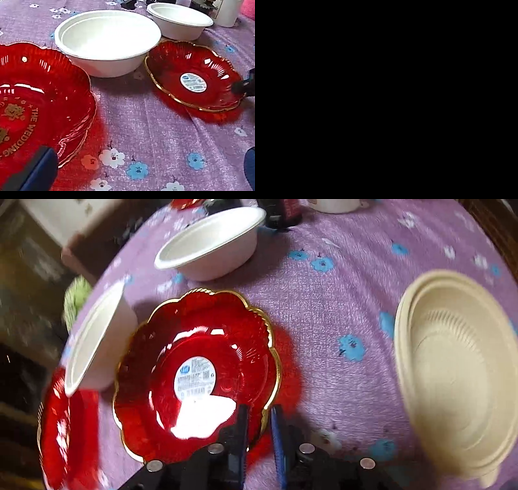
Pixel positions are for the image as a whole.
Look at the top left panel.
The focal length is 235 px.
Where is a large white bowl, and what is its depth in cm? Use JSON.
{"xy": [110, 41], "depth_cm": 38.4}
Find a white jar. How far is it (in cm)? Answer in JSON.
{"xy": [228, 7], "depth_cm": 55.1}
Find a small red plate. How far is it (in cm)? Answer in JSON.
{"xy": [194, 83], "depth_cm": 36.9}
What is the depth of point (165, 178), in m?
0.234
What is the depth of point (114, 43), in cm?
38.5
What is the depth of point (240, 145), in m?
0.294
